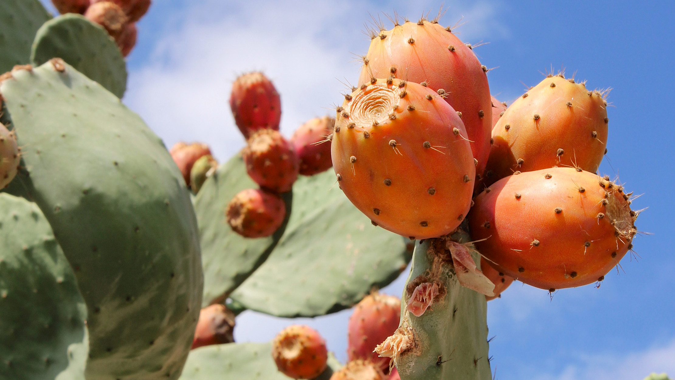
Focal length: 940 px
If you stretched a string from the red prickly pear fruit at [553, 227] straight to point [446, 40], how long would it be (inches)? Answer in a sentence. Going straight from the red prickly pear fruit at [553, 227] to point [446, 40] covers 3.7 in.
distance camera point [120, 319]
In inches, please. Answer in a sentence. The distance from the camera to point [120, 319] comes out to 21.8 in.
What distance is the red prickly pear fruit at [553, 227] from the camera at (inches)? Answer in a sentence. The estimated depth of the red prickly pear fruit at [553, 227] from the camera is 15.7 in.
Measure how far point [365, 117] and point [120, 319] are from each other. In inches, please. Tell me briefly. distance from point [365, 117] to point [120, 319] is roughly 9.5 in
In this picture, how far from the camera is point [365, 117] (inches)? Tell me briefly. Point [365, 117] sits 15.2 in from the camera.
